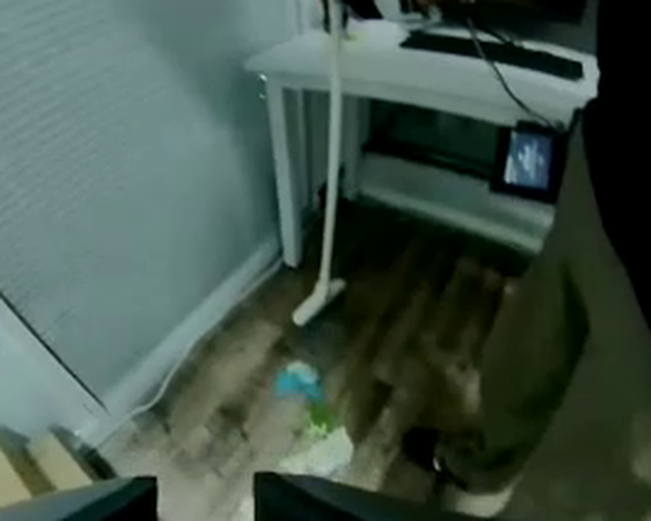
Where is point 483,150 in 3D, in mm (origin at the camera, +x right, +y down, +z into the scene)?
(778, -534, 1834)

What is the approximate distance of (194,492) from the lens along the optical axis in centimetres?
79.1

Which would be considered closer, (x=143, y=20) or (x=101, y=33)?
(x=101, y=33)

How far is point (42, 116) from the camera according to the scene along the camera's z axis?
20.40 inches

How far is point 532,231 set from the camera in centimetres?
151.8

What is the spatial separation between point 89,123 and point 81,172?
3.98 inches

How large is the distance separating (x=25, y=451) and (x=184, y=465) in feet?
1.376

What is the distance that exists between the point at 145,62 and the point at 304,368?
0.910m

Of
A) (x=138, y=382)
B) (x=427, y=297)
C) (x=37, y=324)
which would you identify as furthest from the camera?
(x=427, y=297)

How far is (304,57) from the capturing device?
907 mm

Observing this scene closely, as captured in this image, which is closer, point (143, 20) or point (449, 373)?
point (143, 20)

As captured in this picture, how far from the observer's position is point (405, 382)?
42.23 inches

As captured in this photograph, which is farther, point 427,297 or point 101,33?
point 427,297

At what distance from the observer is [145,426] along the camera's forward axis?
898mm

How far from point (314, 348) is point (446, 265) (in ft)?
2.009

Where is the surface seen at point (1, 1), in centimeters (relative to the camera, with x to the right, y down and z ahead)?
(-46.8, -44.7, 38.1)

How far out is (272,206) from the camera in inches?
53.58

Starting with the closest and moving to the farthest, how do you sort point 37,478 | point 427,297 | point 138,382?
point 37,478
point 138,382
point 427,297

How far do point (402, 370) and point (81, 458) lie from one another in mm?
941

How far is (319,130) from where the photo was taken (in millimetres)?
1422

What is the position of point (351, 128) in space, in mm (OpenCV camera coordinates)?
(120, -548, 1561)

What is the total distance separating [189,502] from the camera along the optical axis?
2.528 feet

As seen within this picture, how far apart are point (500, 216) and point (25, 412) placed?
5.877 ft
